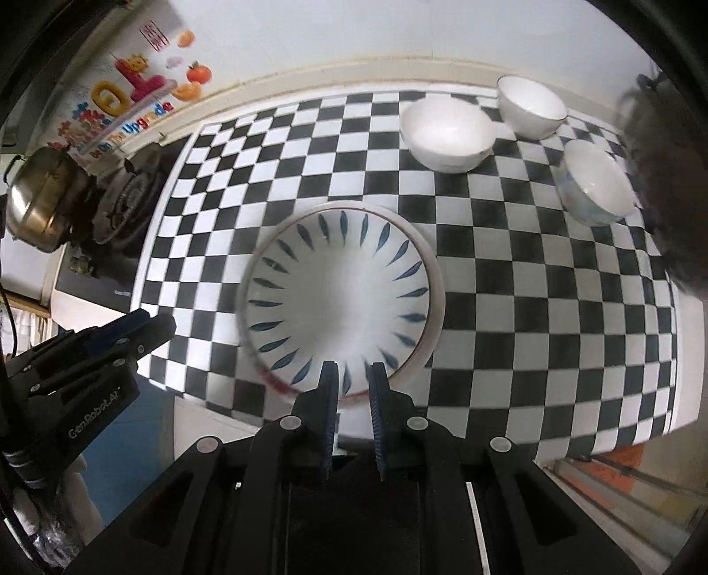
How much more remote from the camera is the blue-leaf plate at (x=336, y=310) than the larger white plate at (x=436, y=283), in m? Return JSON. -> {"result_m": 0.042}
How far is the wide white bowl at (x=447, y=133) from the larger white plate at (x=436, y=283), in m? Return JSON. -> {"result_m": 0.217}
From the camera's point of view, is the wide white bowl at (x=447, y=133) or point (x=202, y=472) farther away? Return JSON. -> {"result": "wide white bowl at (x=447, y=133)"}
